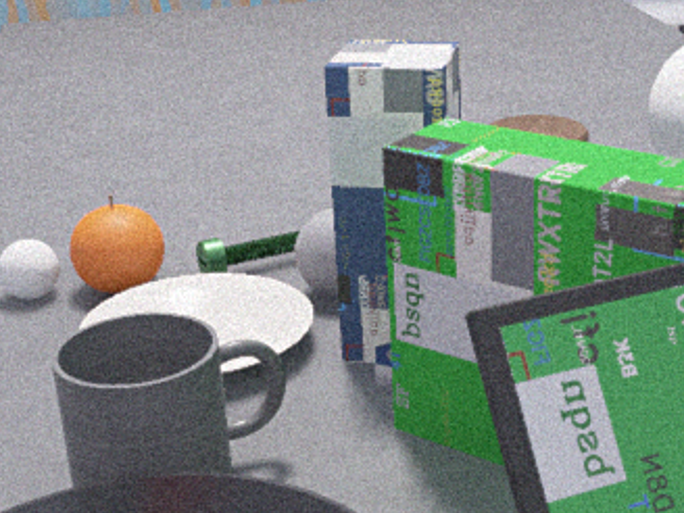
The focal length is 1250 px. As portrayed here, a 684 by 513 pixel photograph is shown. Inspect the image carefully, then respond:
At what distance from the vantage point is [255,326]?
84.8cm

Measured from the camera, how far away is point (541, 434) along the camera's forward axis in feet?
1.488

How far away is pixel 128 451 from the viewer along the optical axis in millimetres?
629

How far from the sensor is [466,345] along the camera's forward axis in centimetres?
66.6

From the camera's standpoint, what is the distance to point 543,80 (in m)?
1.390

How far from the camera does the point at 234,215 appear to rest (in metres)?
1.052

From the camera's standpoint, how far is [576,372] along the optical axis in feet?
1.519

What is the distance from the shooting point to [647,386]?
469mm

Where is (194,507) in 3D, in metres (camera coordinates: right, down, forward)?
(-0.071, 0.121, 0.607)

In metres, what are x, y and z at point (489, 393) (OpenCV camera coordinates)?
(0.054, 0.050, 0.457)

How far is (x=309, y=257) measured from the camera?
33.98 inches
